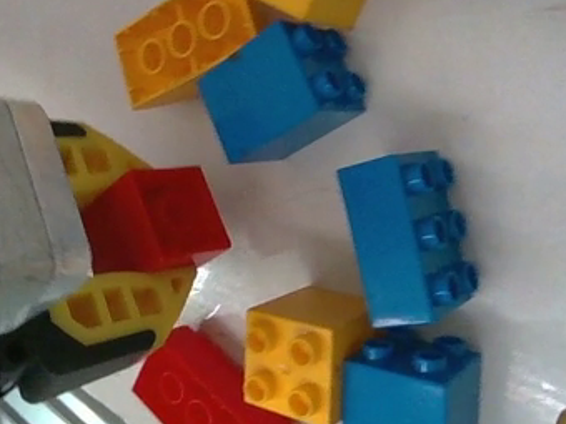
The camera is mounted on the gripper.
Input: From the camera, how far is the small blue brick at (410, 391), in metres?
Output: about 0.184 m
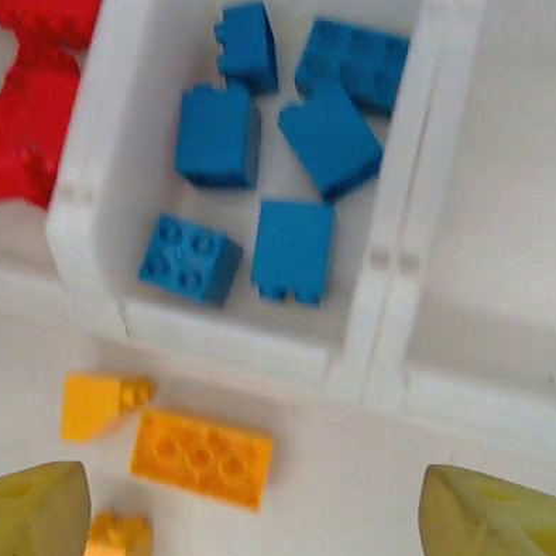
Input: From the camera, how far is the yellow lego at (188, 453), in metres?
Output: about 0.254 m
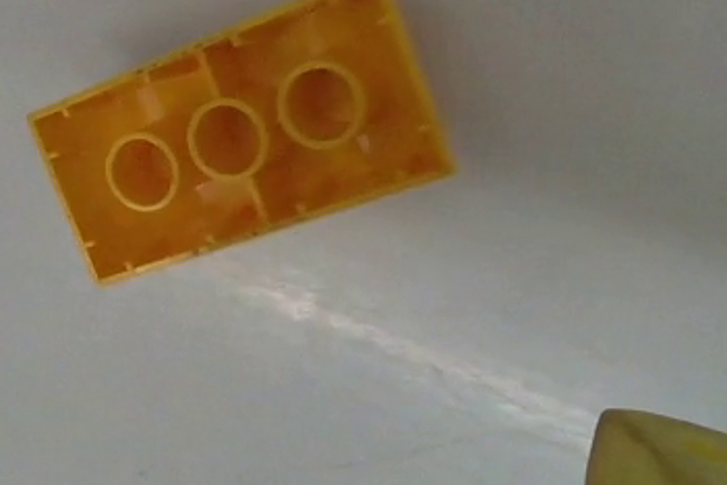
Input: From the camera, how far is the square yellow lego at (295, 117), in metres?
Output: about 0.122 m
